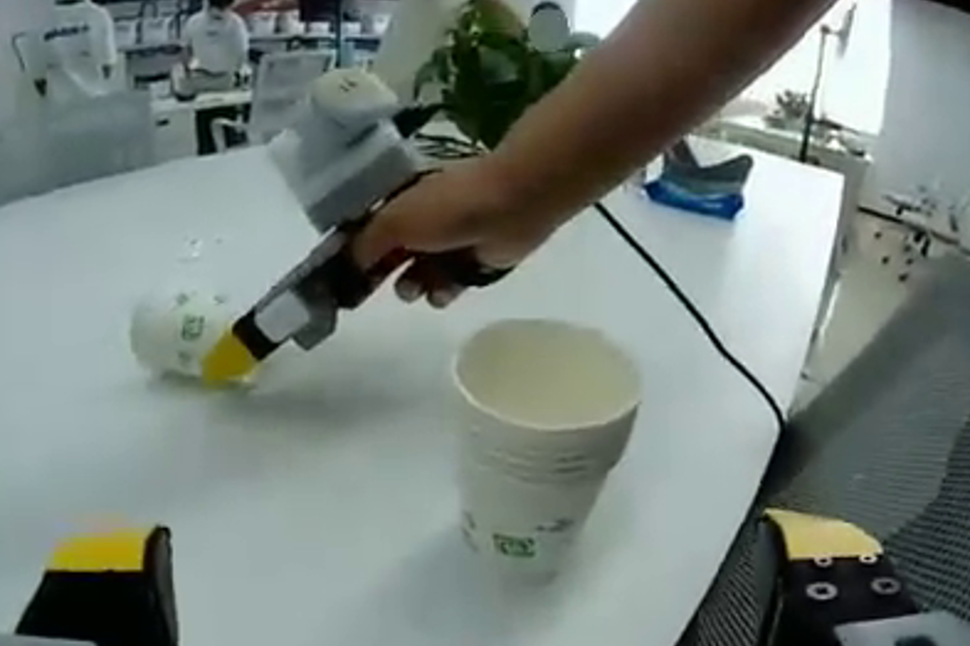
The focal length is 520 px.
**Question:** What's the cup seen at (551,390)'s width?
**Answer:** approx. 0.060 meters

**Question:** What depth does the camera see the cup seen at (551,390) at?
**Answer:** approx. 0.215 meters

